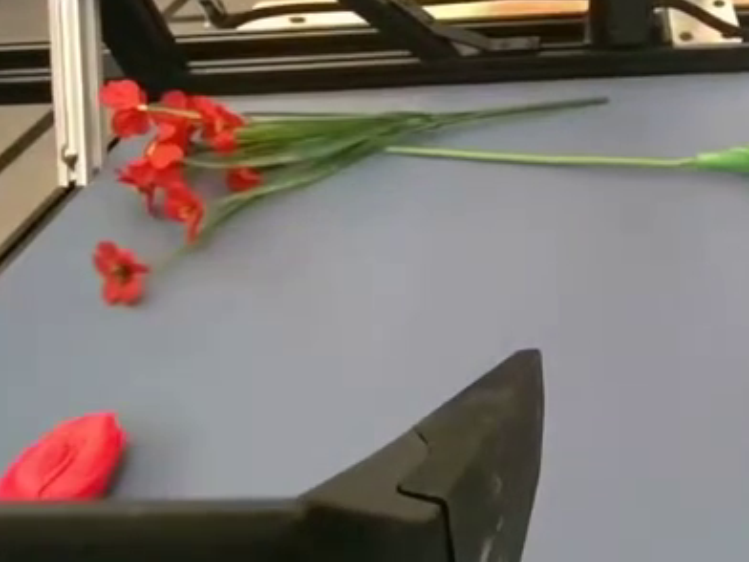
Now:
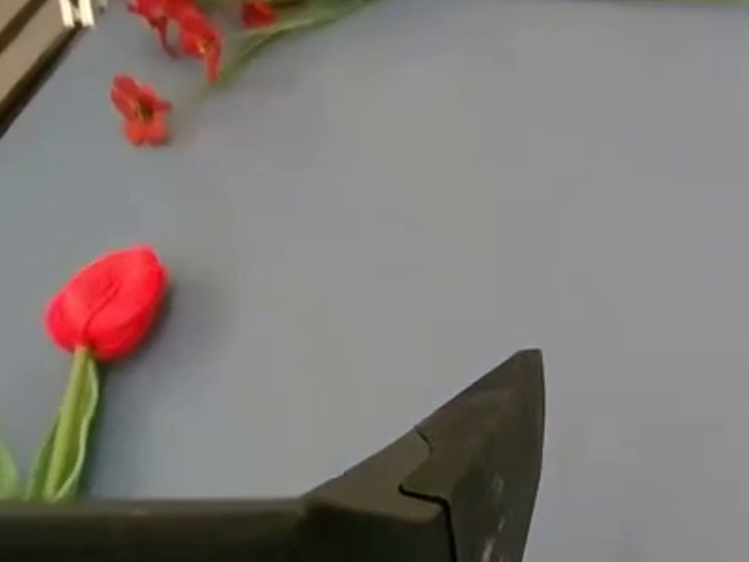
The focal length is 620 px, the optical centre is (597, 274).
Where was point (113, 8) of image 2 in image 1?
[106, 174]
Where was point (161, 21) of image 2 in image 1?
[149, 188]
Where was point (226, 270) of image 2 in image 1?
[185, 432]
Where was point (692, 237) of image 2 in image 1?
[631, 398]
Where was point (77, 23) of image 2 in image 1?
[71, 184]
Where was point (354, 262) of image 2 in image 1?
[310, 424]
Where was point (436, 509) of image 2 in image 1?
on the gripper
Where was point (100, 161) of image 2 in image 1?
[74, 320]
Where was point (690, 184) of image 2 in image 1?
[631, 344]
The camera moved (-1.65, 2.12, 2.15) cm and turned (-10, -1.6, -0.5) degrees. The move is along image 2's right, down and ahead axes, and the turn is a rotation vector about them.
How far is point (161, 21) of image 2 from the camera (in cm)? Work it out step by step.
Match in image 1: (149, 188)
Lens distortion: small
Without the rotation = (149, 188) rotated by (10, 1.6, 0.5) degrees = (159, 73)
Shift in y = 73 - 21 = 52 px
Pixels from centre = 73 - 274 = -201 px
Depth = (focal length * move down - pixels from centre * move ahead) / shift = (620 * 2.12 - (-201) * 2.15) / 52 = (1314.4 - (-432.15)) / 52 = 1746.55 / 52 = 33.6 cm
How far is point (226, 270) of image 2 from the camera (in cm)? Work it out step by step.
Match in image 1: (185, 432)
Lens distortion: small
Without the rotation = (185, 432) rotated by (10, 1.6, 0.5) degrees = (219, 316)
Shift in y = 316 - 270 = 46 px
Pixels from centre = 316 - 274 = 42 px
Depth = (focal length * move down - pixels from centre * move ahead) / shift = (620 * 2.12 - 42 * 2.15) / 46 = (1314.4 - 90.3) / 46 = 1224.1 / 46 = 26.6 cm
